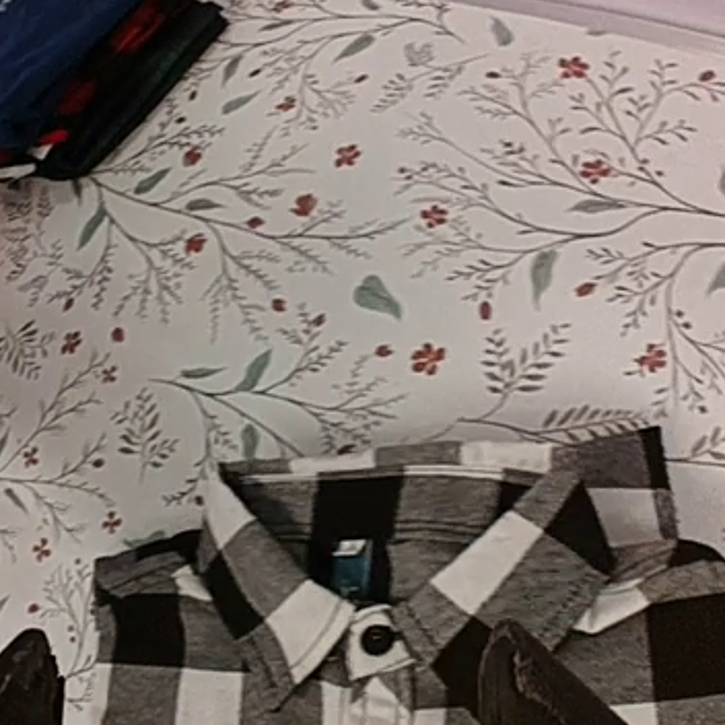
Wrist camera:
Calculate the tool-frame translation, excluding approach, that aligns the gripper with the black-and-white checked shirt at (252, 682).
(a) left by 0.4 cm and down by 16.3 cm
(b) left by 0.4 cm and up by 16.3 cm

(a) left by 0.4 cm and down by 16.3 cm

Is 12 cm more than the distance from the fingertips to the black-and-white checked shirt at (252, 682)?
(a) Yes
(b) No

(b) No

